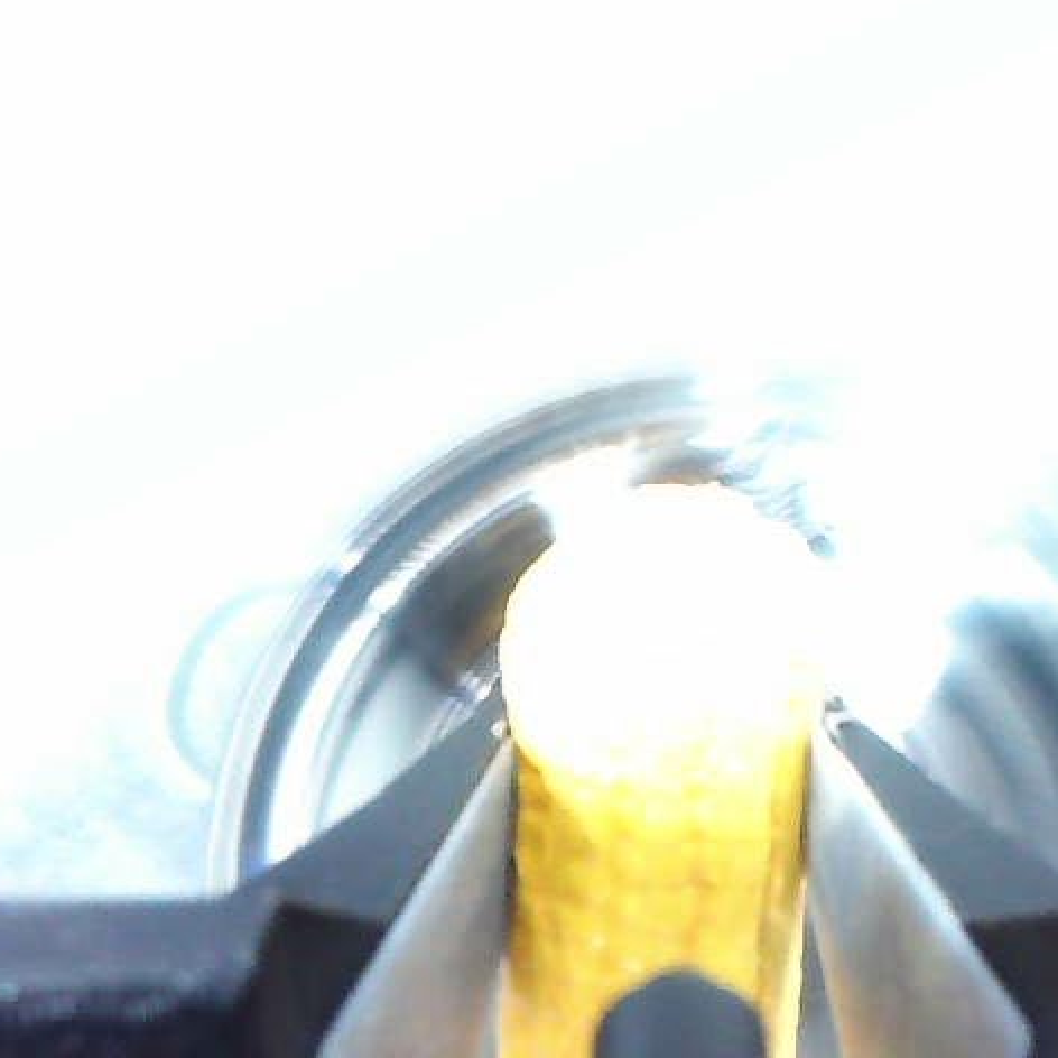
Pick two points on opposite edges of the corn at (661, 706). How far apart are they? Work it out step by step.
Physical size ≈ 5.5 cm
Edges: (660, 972), (663, 488)
Size in the image = √((663 - 660)² + (972 - 488)²) = 484 px
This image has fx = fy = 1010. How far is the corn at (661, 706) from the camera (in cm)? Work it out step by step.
Distance from the camera = focal length × physical size / size in the image = 1010 × 5.5 / 484 = 11.5 cm
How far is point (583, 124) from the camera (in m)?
0.492
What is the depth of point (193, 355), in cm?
45.8
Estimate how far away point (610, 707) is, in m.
0.110
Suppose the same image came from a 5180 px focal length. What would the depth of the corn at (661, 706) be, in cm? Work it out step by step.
Distance from the camera = focal length × physical size / size in the image = 5180 × 5.5 / 484 = 58.9 cm
